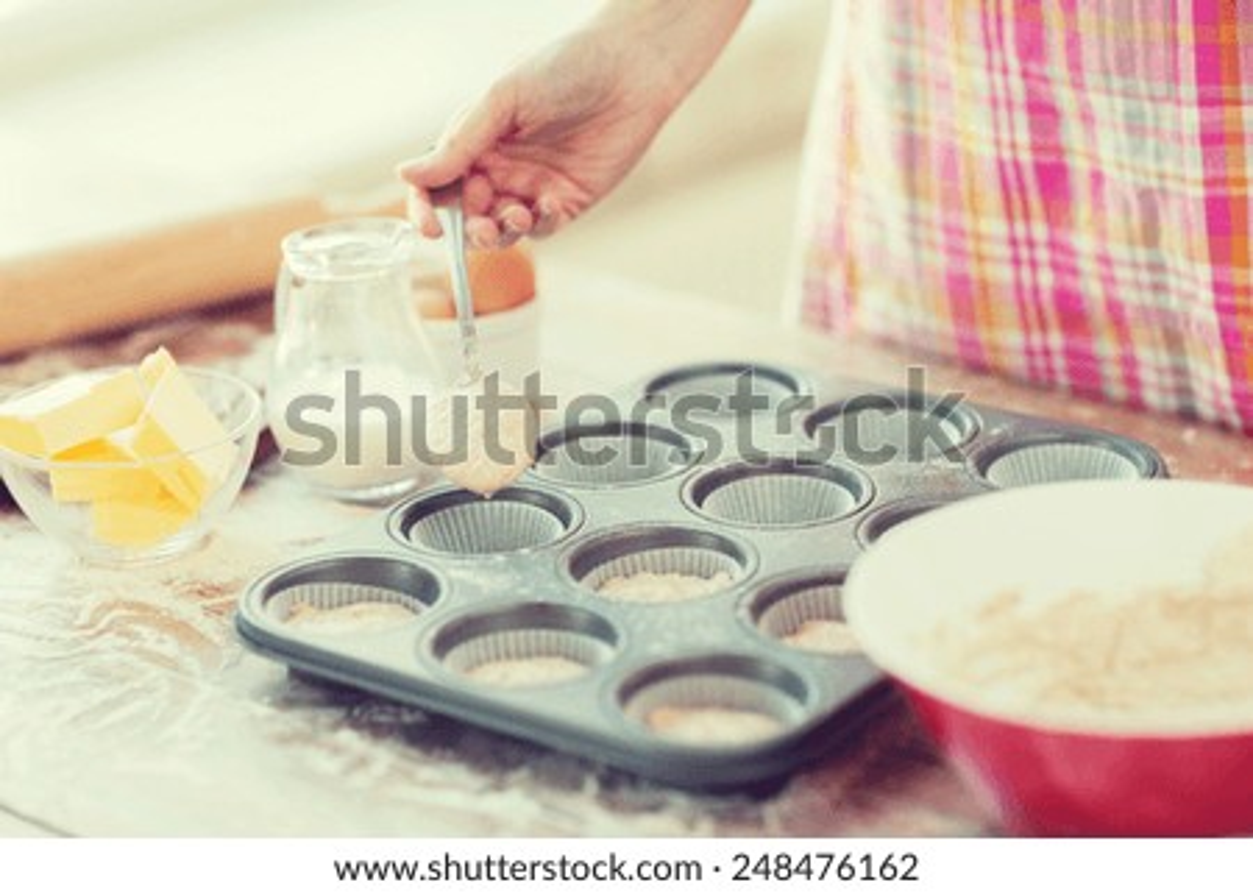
> From this photo, how wide is the butter slice @ (179,435)?
0.04 m
> Kindly provide the distance between the metal spoon @ (458,274) and the muffin tin @ (664,513).
0.17 m
> Can you estimate how wide the glass jar actually is?
0.07 m
> the butter slice @ (179,435) vs the glass jar, which is bigger irl
The glass jar
